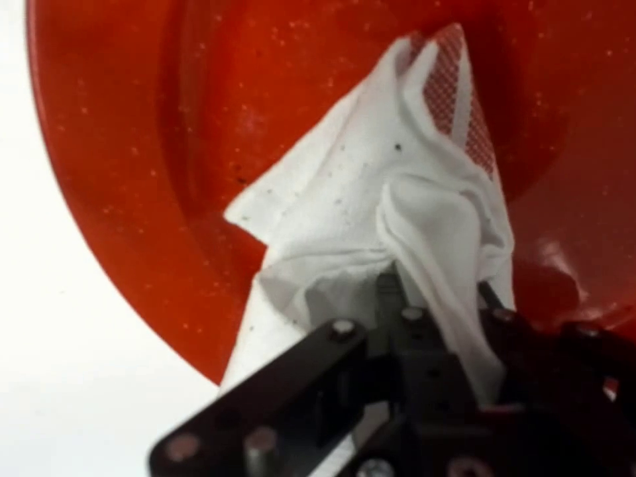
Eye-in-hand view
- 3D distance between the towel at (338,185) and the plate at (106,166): 8 cm
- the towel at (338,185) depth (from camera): 15 cm
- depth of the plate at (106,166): 17 cm
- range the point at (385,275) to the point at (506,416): 7 cm
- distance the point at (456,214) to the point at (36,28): 13 cm
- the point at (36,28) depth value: 14 cm
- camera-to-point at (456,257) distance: 13 cm
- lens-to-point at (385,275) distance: 15 cm
